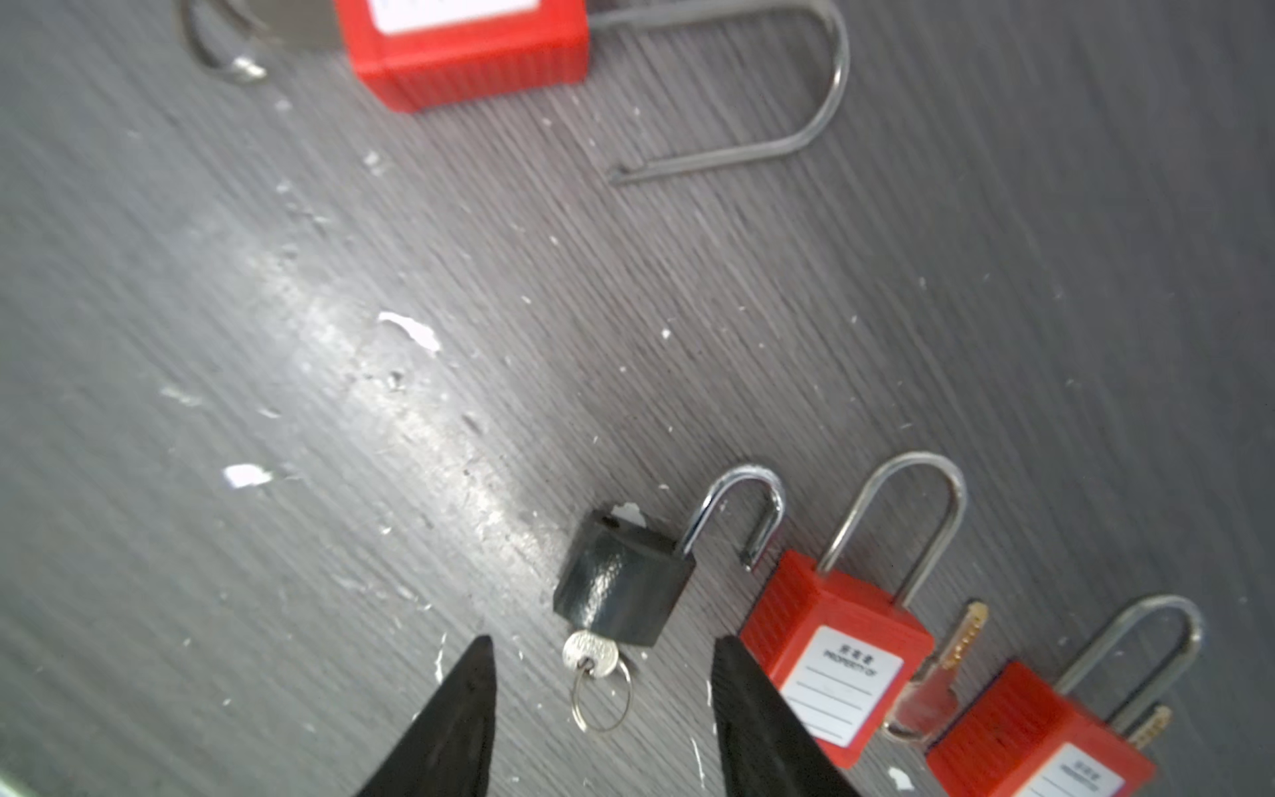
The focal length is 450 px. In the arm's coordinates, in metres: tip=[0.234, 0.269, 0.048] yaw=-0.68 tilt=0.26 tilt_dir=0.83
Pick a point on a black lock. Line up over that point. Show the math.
Black lock: at (631, 568)
Going straight down, the gripper lands at: (603, 581)
Gap right in the picture ~ 0.007 m
Gap up in the picture ~ 0.004 m
Picture right, in the arm's axes = (cos(yaw), sin(yaw)) = (cos(-0.68), sin(-0.68)) = (0.778, -0.629)
Picture up, in the arm's axes = (-sin(yaw), cos(yaw)) = (0.629, 0.778)
Move = gap right * picture right + gap up * picture up = 0.007 * (0.778, -0.629) + 0.004 * (0.629, 0.778) = (0.008, -0.001) m
Target = tip + move = (0.234, 0.269) + (0.008, -0.001) = (0.242, 0.268) m
Distance to move = sqrt(0.008**2 + (-0.001)**2) = 0.008 m
Already lined up (within 0.02 m)? 0.008 < 0.02, so yes
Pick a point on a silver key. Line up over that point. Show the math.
Silver key: at (591, 651)
Going straight down, the gripper lands at: (603, 581)
Gap right in the picture ~ -0.004 m
Gap up in the picture ~ -0.030 m
Picture right, in the arm's axes = (cos(yaw), sin(yaw)) = (cos(-0.68), sin(-0.68)) = (0.778, -0.629)
Picture up, in the arm's axes = (-sin(yaw), cos(yaw)) = (0.629, 0.778)
Move = gap right * picture right + gap up * picture up = -0.004 * (0.778, -0.629) + (-0.030) * (0.629, 0.778) = (-0.022, -0.021) m
Target = tip + move = (0.234, 0.269) + (-0.022, -0.021) = (0.212, 0.248) m
Distance to move = sqrt((-0.022)**2 + (-0.021)**2) = 0.030 m
Already lined up (within 0.02 m)? 0.030 >= 0.02, so no
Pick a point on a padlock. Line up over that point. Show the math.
Padlock: at (1024, 745)
Going straight down, the gripper lands at: (603, 581)
Gap right in the picture ~ 0.127 m
Gap up in the picture ~ -0.053 m
Picture right, in the arm's axes = (cos(yaw), sin(yaw)) = (cos(-0.68), sin(-0.68)) = (0.778, -0.629)
Picture up, in the arm's axes = (-sin(yaw), cos(yaw)) = (0.629, 0.778)
Move = gap right * picture right + gap up * picture up = 0.127 * (0.778, -0.629) + (-0.053) * (0.629, 0.778) = (0.065, -0.121) m
Target = tip + move = (0.234, 0.269) + (0.065, -0.121) = (0.299, 0.148) m
Distance to move = sqrt(0.065**2 + (-0.121)**2) = 0.137 m
Already lined up (within 0.02 m)? 0.137 >= 0.02, so no
